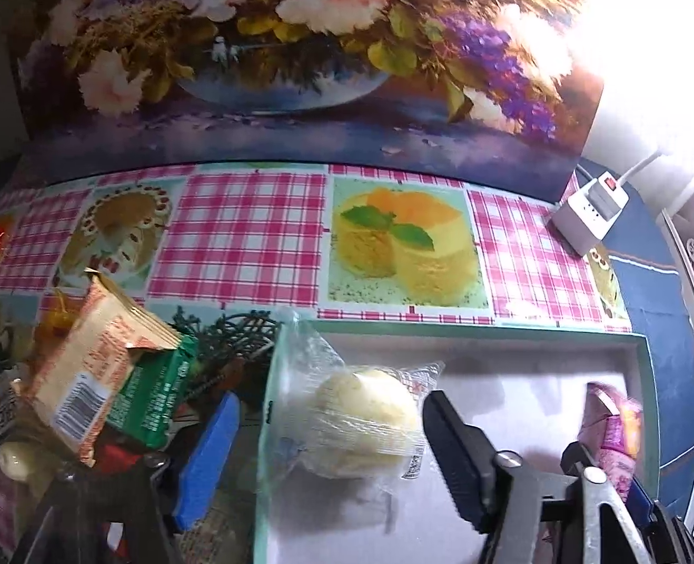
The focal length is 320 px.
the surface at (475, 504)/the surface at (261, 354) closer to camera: surface at (475, 504)
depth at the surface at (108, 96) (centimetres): 20.0
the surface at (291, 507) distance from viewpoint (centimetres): 14.3
